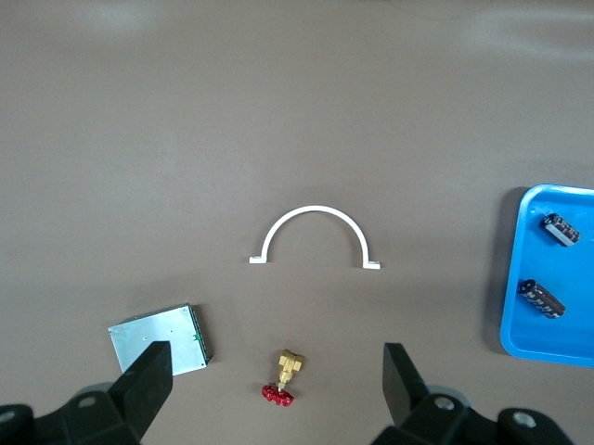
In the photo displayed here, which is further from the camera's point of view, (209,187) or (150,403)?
(209,187)

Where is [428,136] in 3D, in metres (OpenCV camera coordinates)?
(0.198, -0.139, 0.553)

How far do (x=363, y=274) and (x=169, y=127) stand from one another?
0.38 m

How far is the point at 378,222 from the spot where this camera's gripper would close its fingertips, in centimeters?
42.4

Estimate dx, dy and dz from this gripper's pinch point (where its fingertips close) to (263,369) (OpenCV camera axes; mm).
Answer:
(-49, 168, 414)

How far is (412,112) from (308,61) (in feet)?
0.58

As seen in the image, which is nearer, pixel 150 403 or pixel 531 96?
pixel 150 403

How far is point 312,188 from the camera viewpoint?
0.56 meters

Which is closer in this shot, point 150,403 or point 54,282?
point 150,403

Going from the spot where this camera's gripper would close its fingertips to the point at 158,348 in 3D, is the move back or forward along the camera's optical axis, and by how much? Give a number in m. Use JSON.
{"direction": "back", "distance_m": 0.022}

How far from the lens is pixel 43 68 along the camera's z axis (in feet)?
1.84

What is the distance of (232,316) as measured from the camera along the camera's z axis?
575 mm

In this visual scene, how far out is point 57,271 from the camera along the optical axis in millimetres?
578

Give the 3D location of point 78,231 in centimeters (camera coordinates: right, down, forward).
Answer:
(-35.6, 0.8, 57.4)

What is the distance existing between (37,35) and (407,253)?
67.3 centimetres

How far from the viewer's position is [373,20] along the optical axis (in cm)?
54.7

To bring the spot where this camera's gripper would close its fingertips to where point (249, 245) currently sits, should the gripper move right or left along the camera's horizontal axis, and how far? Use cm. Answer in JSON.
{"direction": "left", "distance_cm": 7.0}

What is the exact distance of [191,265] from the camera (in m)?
0.57

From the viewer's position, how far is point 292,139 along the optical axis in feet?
1.83

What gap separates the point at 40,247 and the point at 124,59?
1.085ft

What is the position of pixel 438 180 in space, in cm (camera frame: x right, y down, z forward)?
(21.5, -7.2, 55.6)

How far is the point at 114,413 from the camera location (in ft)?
0.32

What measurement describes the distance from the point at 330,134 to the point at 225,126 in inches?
6.50

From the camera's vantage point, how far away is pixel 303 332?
573 millimetres

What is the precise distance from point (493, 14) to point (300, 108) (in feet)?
1.07
